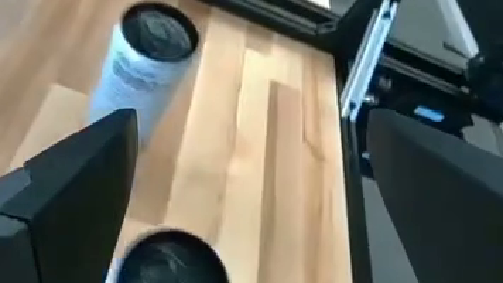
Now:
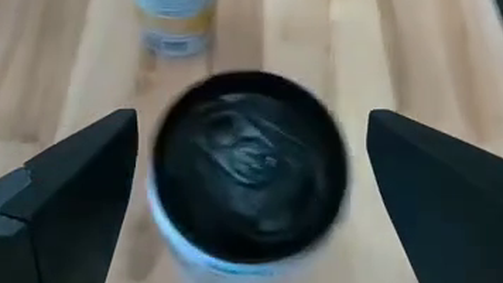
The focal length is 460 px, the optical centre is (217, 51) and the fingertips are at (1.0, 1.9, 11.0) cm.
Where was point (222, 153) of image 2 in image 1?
out of view
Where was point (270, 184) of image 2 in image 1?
out of view
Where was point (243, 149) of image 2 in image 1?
out of view
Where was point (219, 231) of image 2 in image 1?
out of view
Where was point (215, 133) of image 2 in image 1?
[150, 268]
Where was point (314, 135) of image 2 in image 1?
[212, 279]
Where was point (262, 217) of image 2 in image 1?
out of view
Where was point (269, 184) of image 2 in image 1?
out of view
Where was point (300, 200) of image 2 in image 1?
out of view
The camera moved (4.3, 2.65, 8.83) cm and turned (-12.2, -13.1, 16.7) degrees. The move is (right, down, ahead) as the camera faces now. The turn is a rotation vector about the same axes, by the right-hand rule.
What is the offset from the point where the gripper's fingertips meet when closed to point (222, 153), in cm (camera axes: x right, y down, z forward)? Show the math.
Same point in image 1: out of view, so can't triangulate
Estimated depth ≈ 12.6 cm
Right of the camera = (x - centre x) * depth / focal length = (222 - 217) * 12.6 / 460 = 0.1 cm
Down from the camera = (y - centre y) * depth / focal length = (153 - 51) * 12.6 / 460 = 2.8 cm
Offset = (right, down, depth) - fingertips = (0.1, 2.8, 12.6) - (1.0, 1.9, 11.0) = (-0.9, 0.9, 1.6) cm
Between the fingers? maybe
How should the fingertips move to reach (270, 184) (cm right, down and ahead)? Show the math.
Same point in image 1: out of view, so can't triangulate
Estimated depth ≈ 12.1 cm
Right of the camera = (x - centre x) * depth / focal length = (270 - 217) * 12.1 / 460 = 1.4 cm
Down from the camera = (y - centre y) * depth / focal length = (184 - 51) * 12.1 / 460 = 3.5 cm
Offset = (right, down, depth) - fingertips = (1.4, 3.5, 12.1) - (1.0, 1.9, 11.0) = (0.4, 1.6, 1.1) cm
Between the fingers? no
